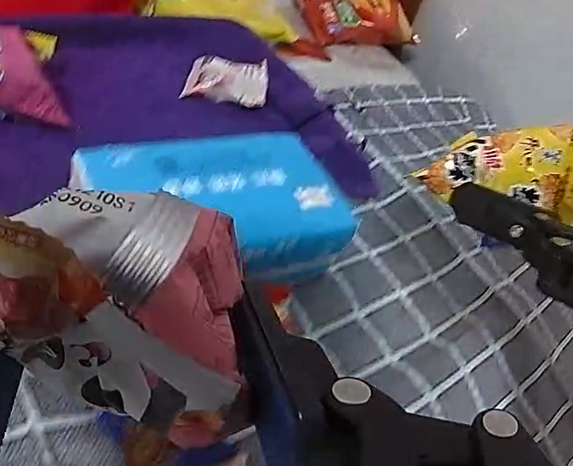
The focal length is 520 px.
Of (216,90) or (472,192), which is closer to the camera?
(472,192)

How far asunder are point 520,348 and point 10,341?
14.81 inches

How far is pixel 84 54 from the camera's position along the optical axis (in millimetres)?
423

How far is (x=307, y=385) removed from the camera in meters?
0.084

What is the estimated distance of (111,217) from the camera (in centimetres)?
9.4

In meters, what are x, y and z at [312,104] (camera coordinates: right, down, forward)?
(0.024, -0.104, 0.427)

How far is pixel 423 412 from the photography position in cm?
29.9

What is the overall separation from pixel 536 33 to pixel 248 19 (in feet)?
1.327

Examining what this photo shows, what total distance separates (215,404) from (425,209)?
15.02 inches

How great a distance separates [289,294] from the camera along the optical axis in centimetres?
32.8

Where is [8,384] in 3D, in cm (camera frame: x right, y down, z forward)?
(-4.9, 3.0, 8.5)

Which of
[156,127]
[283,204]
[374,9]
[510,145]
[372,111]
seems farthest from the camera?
[374,9]

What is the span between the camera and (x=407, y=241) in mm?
410

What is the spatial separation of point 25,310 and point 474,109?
677mm

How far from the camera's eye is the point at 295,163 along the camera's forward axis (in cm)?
32.7

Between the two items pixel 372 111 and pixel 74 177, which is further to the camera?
pixel 372 111

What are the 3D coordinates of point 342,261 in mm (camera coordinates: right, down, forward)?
(40, 20, 369)

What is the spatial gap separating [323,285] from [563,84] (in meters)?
0.489

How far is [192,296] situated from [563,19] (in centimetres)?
68.7

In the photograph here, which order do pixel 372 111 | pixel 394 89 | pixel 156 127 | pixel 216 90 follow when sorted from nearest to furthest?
pixel 156 127 → pixel 216 90 → pixel 372 111 → pixel 394 89

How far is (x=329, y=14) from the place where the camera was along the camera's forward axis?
62.6 cm

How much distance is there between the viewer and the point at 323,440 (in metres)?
0.076

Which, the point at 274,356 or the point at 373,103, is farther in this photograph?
the point at 373,103
